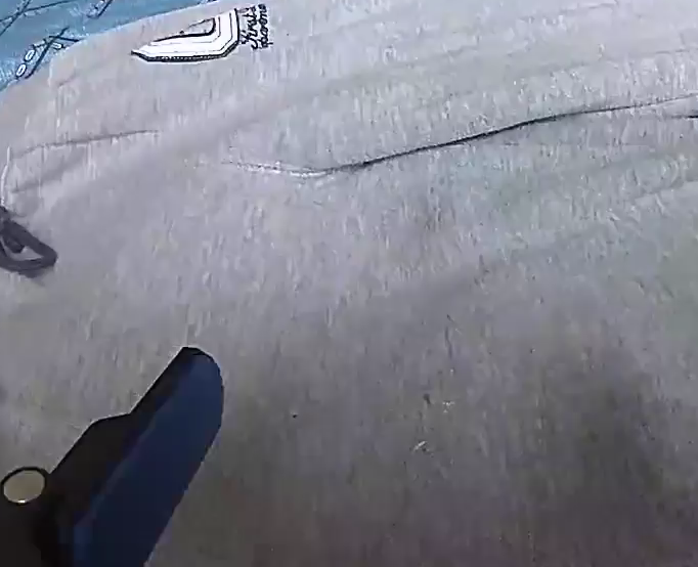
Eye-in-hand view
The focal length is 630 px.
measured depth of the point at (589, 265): 187 mm
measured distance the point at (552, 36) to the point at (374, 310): 210 mm
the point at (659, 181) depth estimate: 207 mm
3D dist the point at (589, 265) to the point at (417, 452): 82 mm
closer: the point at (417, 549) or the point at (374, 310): the point at (417, 549)
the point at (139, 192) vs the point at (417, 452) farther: the point at (139, 192)
